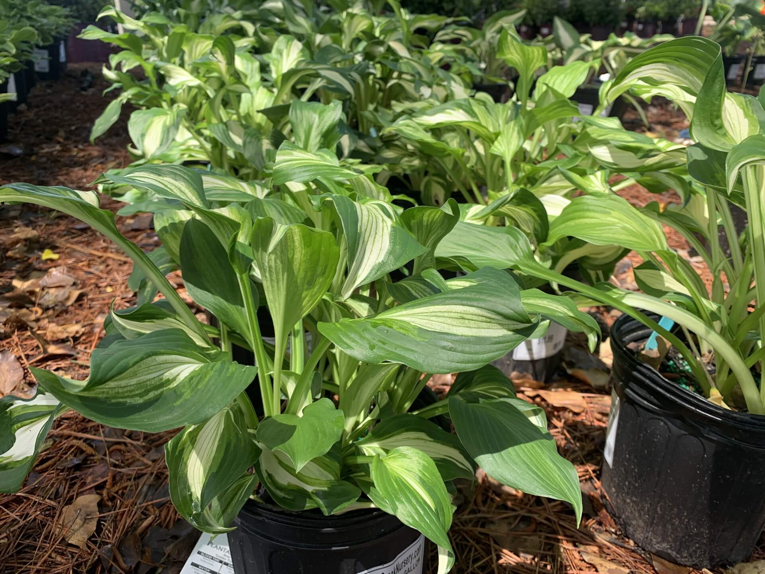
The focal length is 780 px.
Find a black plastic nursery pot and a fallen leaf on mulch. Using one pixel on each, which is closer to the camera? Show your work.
Black plastic nursery pot: at (593, 100), depth ≈ 201.1 cm
Fallen leaf on mulch: at (80, 519), depth ≈ 77.2 cm
Depths: 77.2 < 201.1
Closer to the camera: fallen leaf on mulch
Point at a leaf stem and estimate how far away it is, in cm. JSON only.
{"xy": [256, 344], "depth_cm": 62.3}
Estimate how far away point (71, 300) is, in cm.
111.7
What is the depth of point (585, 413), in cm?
97.4
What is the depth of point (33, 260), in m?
1.215
